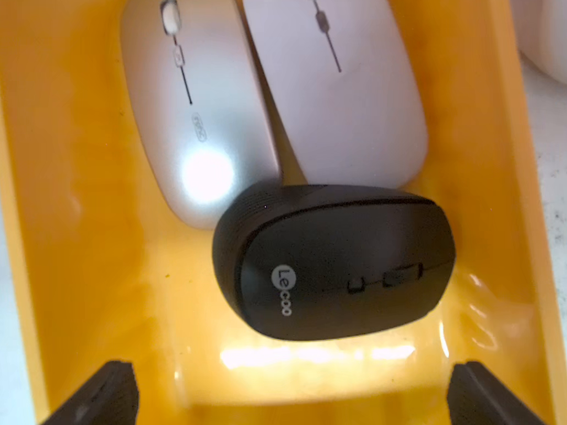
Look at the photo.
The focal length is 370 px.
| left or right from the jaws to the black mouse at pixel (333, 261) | right |
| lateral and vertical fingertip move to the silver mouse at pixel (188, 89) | left 5 cm, up 5 cm |
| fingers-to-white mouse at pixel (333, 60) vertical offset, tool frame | up 6 cm |
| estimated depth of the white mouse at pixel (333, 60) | 16 cm |
